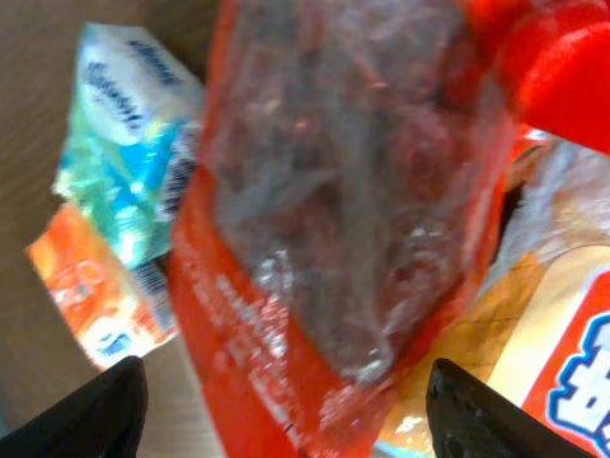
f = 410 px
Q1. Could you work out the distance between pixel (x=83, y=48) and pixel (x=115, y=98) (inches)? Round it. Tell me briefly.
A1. distance from pixel (x=83, y=48) to pixel (x=115, y=98) is roughly 1 in

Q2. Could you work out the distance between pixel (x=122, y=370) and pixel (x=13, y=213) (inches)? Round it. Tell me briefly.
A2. distance from pixel (x=122, y=370) to pixel (x=13, y=213) is roughly 9 in

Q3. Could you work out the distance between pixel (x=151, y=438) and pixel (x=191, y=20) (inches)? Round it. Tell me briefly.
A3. distance from pixel (x=151, y=438) to pixel (x=191, y=20) is roughly 10 in

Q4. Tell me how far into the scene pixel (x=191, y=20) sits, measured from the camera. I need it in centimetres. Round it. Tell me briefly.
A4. The camera sees pixel (x=191, y=20) at a depth of 14 cm.

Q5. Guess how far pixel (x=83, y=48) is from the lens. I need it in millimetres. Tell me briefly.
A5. Measured from the camera, pixel (x=83, y=48) is 134 mm away.

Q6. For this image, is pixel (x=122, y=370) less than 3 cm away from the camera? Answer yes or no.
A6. no

